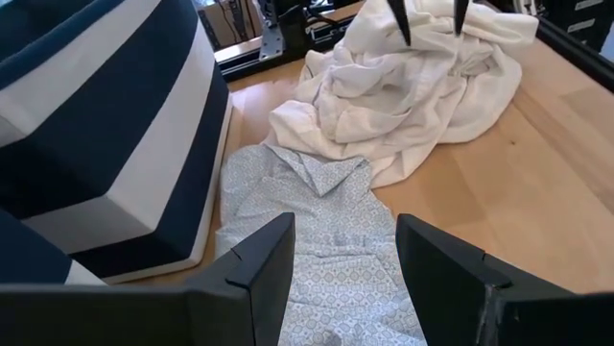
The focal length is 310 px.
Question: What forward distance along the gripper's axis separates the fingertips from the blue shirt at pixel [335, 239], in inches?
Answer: ~7.3 in

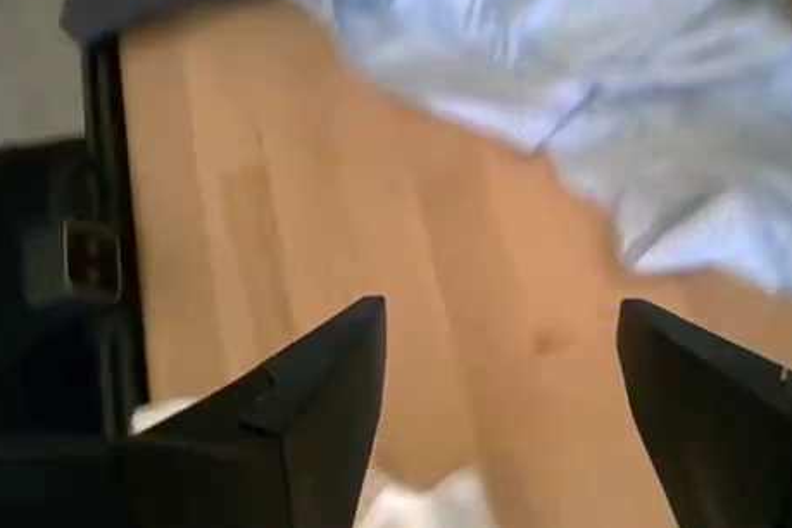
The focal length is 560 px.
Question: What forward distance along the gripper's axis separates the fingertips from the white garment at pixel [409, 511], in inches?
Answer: ~5.6 in

